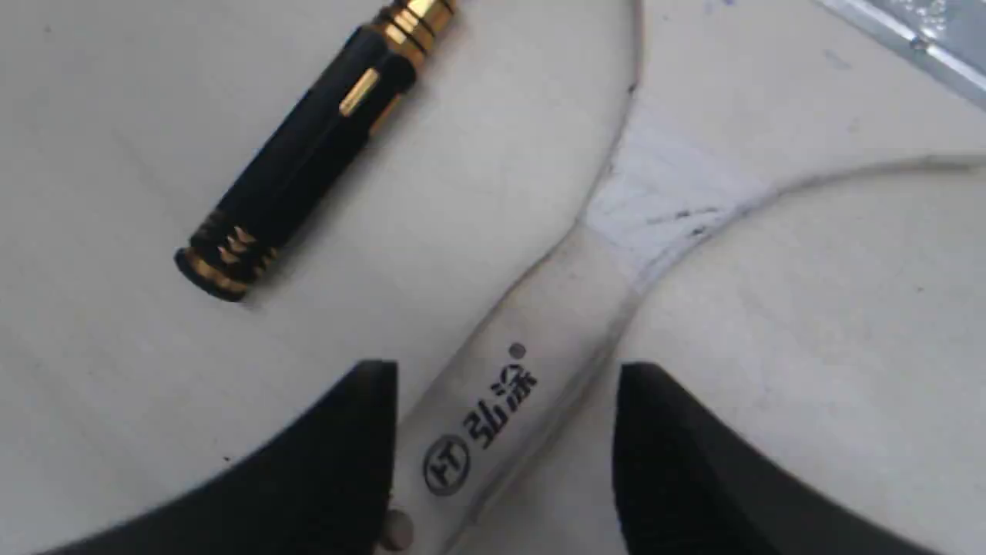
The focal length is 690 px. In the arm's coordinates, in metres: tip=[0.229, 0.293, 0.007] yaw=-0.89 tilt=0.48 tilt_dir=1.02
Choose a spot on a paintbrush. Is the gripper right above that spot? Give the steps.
Paintbrush: at (554, 309)
Spot straight below the gripper: (525, 395)
Offset right in the picture: about 0.006 m
Offset up in the picture: about 0.018 m
Picture right, in the arm's axes = (cos(yaw), sin(yaw)) = (cos(-0.89), sin(-0.89)) = (0.629, -0.777)
Picture up, in the arm's axes = (-sin(yaw), cos(yaw)) = (0.777, 0.629)
Move = offset right * picture right + offset up * picture up = 0.006 * (0.629, -0.777) + 0.018 * (0.777, 0.629) = (0.018, 0.007) m
Goal = tip + move = (0.229, 0.293) + (0.018, 0.007) = (0.247, 0.300) m
Distance to move = sqrt(0.018^2 + 0.007^2) = 0.019 m
Lined up (within 0.02 m)? 0.019 < 0.02, so yes
